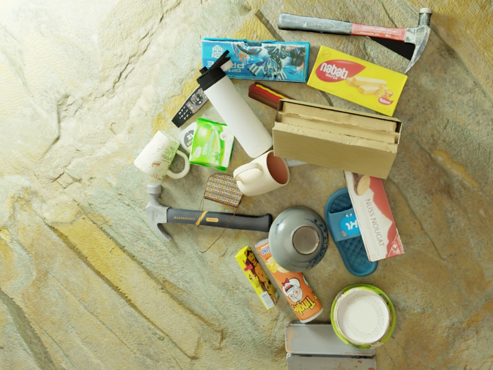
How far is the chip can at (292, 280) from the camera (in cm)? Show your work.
Opposite edges: (265, 238), (314, 319)
True size across the view ~ 22.2 cm
Size in the image = sqrt((314 - 265)**2 + (319 - 238)**2) = 95 px
Focal length ~ 510 px
Distance from the camera = focal length * true size / size in the image = 510 * 22.2 / 95 = 119.2 cm
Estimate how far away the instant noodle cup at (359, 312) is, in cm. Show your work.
Opposite edges: (330, 317), (395, 317)
True size across the view ~ 14.5 cm
Size in the image = 395 - 330 = 65 px
Distance from the camera = focal length * true size / size in the image = 510 * 14.5 / 65 = 113.8 cm
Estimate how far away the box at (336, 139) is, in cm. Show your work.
Opposite edges: (273, 124), (397, 150)
True size across the view ~ 26.3 cm
Size in the image = sqrt((397 - 273)**2 + (150 - 124)**2) = 127 px
Distance from the camera = focal length * true size / size in the image = 510 * 26.3 / 127 = 105.6 cm
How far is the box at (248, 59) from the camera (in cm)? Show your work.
Opposite edges: (201, 57), (309, 61)
True size across the view ~ 24.2 cm
Size in the image = sqrt((309 - 201)**2 + (61 - 57)**2) = 108 px
Distance from the camera = focal length * true size / size in the image = 510 * 24.2 / 108 = 114.3 cm
